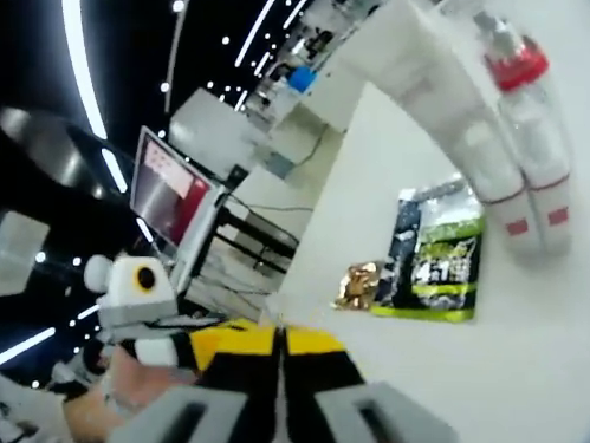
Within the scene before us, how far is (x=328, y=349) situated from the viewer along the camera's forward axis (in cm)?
8.8

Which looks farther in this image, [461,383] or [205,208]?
[205,208]

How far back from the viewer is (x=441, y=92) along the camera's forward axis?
0.103m

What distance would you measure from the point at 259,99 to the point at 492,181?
486.9 cm

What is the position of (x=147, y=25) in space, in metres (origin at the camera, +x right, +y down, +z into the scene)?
(-1.788, -2.433, 1.909)

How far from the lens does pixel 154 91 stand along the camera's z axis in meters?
3.137

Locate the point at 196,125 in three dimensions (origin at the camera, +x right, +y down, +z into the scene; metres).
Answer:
(-1.739, -1.714, 3.944)

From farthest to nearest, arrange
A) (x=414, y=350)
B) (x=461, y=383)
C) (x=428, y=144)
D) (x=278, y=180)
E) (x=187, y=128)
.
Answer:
(x=187, y=128) > (x=278, y=180) > (x=428, y=144) > (x=414, y=350) > (x=461, y=383)

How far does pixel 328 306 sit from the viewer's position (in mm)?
313

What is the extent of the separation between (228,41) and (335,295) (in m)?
5.206

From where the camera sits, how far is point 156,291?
20.0 centimetres

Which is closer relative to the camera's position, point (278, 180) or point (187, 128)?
point (278, 180)

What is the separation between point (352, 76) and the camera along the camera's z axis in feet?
7.206

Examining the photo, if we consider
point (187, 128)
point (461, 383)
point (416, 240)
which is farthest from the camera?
point (187, 128)

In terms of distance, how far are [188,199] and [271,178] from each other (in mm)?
1739

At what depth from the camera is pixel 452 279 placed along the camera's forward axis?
0.587 ft

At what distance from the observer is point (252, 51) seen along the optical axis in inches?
169.01

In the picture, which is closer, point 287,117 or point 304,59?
point 287,117

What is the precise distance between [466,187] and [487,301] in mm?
119

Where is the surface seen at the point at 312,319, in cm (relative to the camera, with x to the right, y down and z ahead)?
(2.5, 13.5, 32.2)

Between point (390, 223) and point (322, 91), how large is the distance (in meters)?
2.669

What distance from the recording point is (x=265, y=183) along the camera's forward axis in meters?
2.227

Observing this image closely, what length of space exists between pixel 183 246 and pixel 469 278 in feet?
2.264
